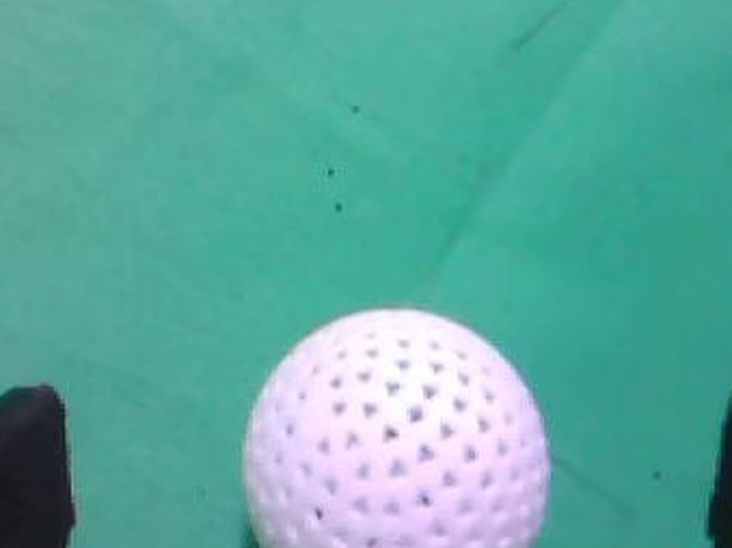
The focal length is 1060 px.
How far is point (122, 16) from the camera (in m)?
0.170
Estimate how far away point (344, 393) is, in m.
0.127
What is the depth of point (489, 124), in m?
0.173
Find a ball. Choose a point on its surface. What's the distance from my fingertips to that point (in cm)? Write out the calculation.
Where the fingertips would meet: pixel (403, 471), depth ≈ 12.0 cm
Ball: pixel (400, 469), depth ≈ 12.4 cm
Forward = object depth - fingertip depth = 12.4 - 12.0 = 0.4 cm
Right of the fingertips ≈ 0.0 cm
Down from the fingertips ≈ 0.1 cm
Total distance = sqrt(forward^2 + right^2 + down^2) = sqrt(0.4^2 + 0.0^2 + 0.1^2) = 0.4 cm
